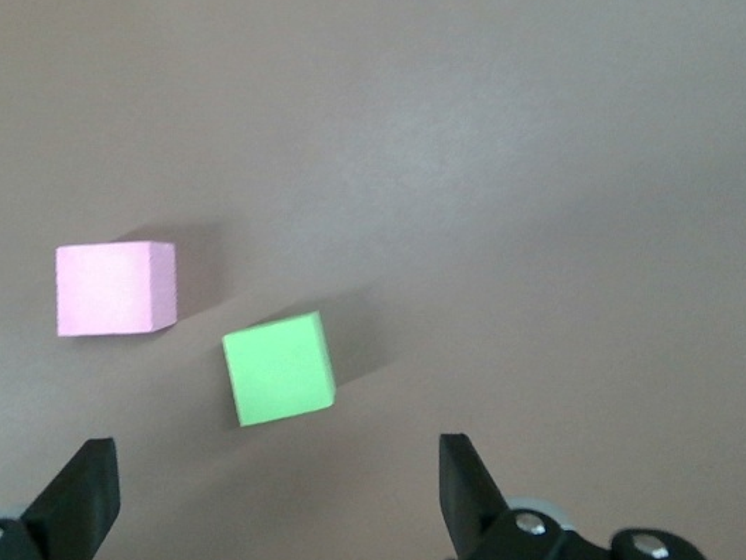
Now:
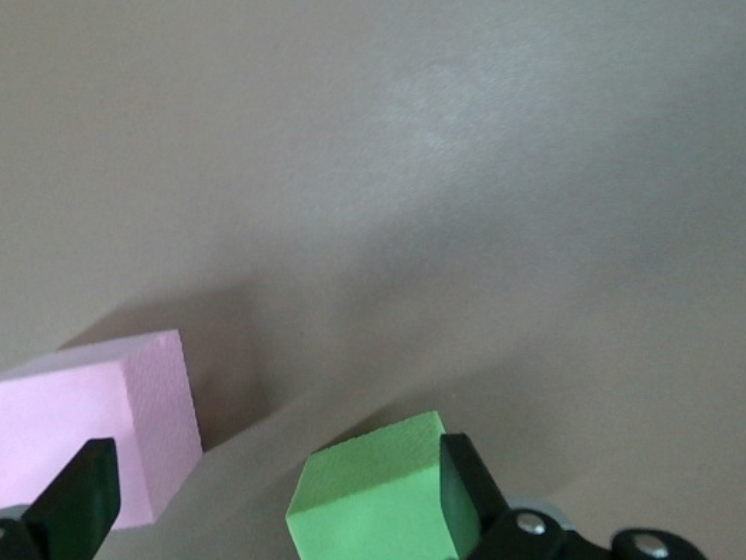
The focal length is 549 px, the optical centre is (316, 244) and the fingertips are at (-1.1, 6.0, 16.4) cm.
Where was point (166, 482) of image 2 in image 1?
[159, 316]
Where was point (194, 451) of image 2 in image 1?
[173, 315]
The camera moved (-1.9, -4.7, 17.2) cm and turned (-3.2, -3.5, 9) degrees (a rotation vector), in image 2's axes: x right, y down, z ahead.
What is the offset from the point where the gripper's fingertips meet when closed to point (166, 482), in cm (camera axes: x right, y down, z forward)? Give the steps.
Same point in image 1: (159, 316)
Lens distortion: small
Corrected for the turn = (159, 316) rotated by (3.2, 3.5, -9) degrees = (206, 305)
Disparity in y = 305 - 482 = -177 px
Pixels from centre = 305 - 244 = 61 px
Depth = (focal length · move down - pixels from centre · move ahead) / disparity = (549 · (-4.7) - 61 · 17.2) / (-177) = (-2580.3 - 1049.2) / (-177) = -3629.5 / (-177) = 20.5 cm
Right of the camera ≈ -5.7 cm
Down from the camera ≈ 9.0 cm
From the fingertips = (right, down, depth) - fingertips = (-5.7, 9.0, 20.5) - (-1.1, 6.0, 16.4) = (-4.6, 3.0, 4.1) cm
Between the fingers? no
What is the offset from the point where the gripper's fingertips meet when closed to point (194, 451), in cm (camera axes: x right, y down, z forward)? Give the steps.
Same point in image 1: (173, 315)
Lens distortion: small
Corrected for the turn = (173, 315) rotated by (3.2, 3.5, -9) degrees = (219, 302)
Disparity in y = 302 - 451 = -149 px
Pixels from centre = 302 - 244 = 58 px
Depth = (focal length · move down - pixels from centre · move ahead) / disparity = (549 · (-4.7) - 58 · 17.2) / (-149) = (-2580.3 - 997.6) / (-149) = -3577.9 / (-149) = 24.0 cm
Right of the camera = (x - centre x) · depth / focal length = (194 - 316) · 24.0 / 549 = -5.3 cm
Down from the camera = (y - centre y) · depth / focal length = (451 - 244) · 24.0 / 549 = 9.0 cm
From the fingertips = (right, down, depth) - fingertips = (-5.3, 9.0, 24.0) - (-1.1, 6.0, 16.4) = (-4.2, 3.0, 7.6) cm
Between the fingers? no
